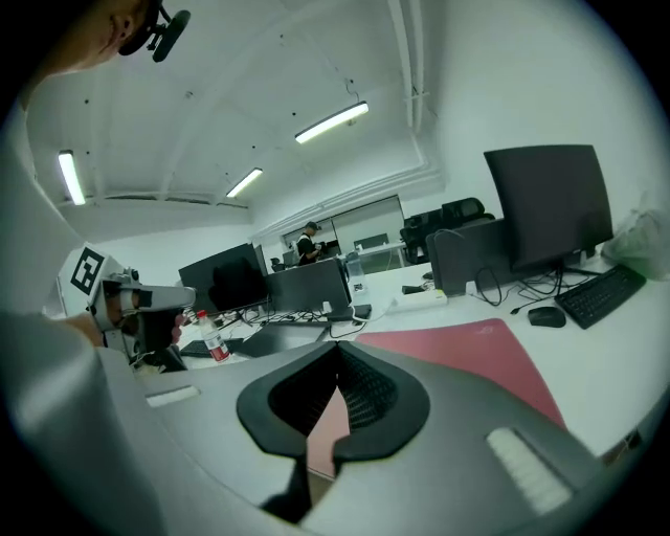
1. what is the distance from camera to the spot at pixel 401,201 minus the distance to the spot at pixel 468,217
2.22 m
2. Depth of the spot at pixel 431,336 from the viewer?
0.37 m
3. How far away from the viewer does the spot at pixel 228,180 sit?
3.18 m
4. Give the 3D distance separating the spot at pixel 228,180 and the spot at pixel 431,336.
4.67 m
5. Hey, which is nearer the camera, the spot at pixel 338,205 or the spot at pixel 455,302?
the spot at pixel 455,302
